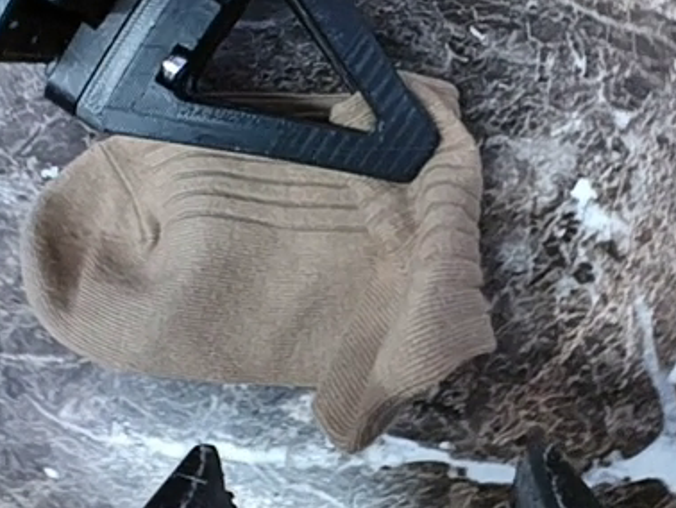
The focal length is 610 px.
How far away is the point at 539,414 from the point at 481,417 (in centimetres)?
1.5

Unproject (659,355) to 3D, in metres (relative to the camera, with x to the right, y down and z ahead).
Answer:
(0.082, 0.027, 0.141)

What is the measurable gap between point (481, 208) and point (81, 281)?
0.114 meters

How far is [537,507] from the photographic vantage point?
0.067 meters

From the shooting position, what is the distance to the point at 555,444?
14.4 centimetres

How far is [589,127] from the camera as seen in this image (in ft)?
0.518

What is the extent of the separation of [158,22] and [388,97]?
56 millimetres

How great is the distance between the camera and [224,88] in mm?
192

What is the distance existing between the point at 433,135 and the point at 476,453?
0.081 metres

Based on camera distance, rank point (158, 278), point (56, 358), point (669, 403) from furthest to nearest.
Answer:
1. point (56, 358)
2. point (158, 278)
3. point (669, 403)

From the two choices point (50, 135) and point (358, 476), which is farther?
point (50, 135)

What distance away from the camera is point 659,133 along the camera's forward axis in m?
0.152

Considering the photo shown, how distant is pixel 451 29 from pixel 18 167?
165mm

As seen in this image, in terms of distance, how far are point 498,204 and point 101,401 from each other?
5.28 inches

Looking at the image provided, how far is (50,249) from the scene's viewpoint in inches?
6.64

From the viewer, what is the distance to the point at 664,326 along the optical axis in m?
0.142

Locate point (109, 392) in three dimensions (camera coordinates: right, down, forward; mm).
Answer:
(-72, 44, 181)

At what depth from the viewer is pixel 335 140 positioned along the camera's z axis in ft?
0.467

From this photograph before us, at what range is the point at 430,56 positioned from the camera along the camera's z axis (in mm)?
175

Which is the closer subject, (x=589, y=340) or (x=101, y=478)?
(x=589, y=340)

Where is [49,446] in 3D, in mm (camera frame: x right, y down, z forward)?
(-97, 65, 183)

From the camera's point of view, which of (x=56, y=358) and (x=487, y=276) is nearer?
(x=487, y=276)

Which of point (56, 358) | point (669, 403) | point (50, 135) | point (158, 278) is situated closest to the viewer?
point (669, 403)
